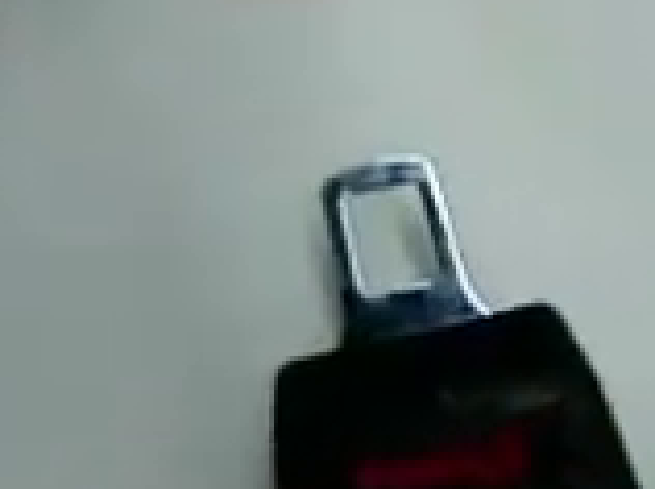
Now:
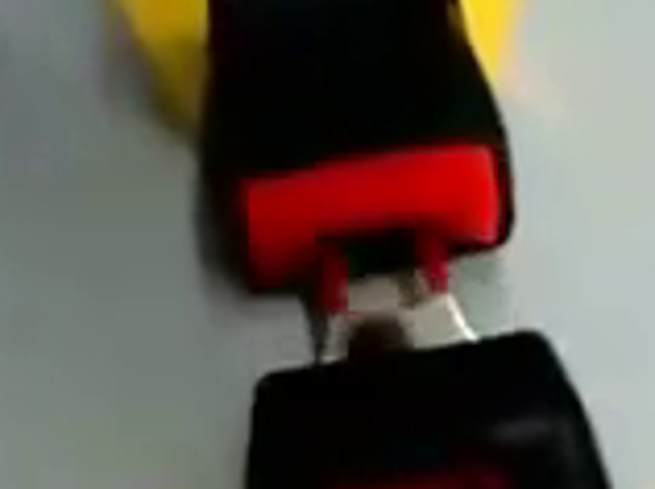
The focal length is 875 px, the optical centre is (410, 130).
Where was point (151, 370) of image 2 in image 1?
out of view
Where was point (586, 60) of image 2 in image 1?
out of view
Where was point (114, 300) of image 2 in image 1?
out of view
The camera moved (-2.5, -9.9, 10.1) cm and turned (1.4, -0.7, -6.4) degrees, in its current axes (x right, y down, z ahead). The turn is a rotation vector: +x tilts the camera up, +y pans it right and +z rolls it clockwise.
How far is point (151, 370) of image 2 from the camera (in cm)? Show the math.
Match in image 1: out of view, so can't triangulate
Depth ~ 14.8 cm
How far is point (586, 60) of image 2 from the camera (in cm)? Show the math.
Match in image 1: out of view, so can't triangulate
Depth ~ 20.2 cm
